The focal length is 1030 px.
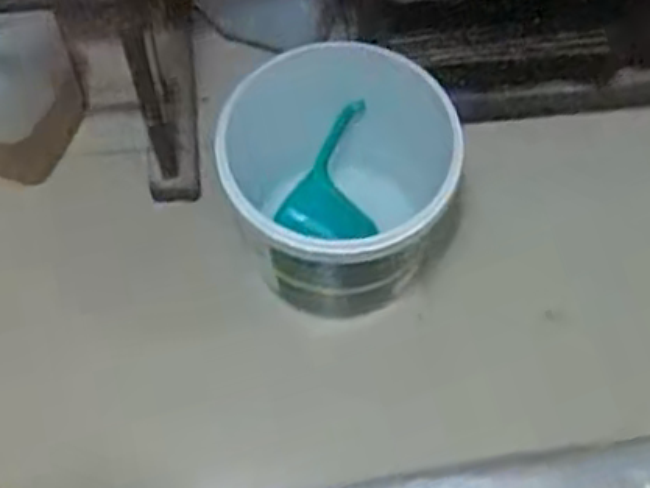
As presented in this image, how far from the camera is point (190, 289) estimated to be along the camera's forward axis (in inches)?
67.70

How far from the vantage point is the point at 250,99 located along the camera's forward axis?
5.034 ft

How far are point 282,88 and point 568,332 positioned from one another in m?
0.734

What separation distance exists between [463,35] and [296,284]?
43.2cm

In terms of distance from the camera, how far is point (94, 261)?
1.734 m

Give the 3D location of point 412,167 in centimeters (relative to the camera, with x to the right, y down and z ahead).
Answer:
(13.5, -11.8, 158.3)

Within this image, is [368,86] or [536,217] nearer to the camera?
[368,86]

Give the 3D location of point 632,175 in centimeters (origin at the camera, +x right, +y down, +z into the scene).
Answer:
(54.2, -12.1, 180.5)

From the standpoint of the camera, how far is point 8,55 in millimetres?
1508

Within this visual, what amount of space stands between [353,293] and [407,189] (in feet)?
0.798

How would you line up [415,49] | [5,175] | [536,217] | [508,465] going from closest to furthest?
[508,465] < [415,49] < [5,175] < [536,217]

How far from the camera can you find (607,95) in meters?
1.678

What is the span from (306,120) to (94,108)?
41.8 cm

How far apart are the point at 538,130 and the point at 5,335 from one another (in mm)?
977

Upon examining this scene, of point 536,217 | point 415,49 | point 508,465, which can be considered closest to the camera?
point 508,465

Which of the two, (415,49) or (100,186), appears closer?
(415,49)

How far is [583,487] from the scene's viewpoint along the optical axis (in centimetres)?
57.8

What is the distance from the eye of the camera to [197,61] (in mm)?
1690

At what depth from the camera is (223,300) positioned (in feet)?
5.671

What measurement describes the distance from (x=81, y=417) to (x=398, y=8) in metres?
0.893

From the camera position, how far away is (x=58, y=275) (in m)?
1.747

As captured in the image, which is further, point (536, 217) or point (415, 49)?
point (536, 217)

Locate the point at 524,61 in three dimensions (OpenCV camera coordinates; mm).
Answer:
(304, -278, 1550)
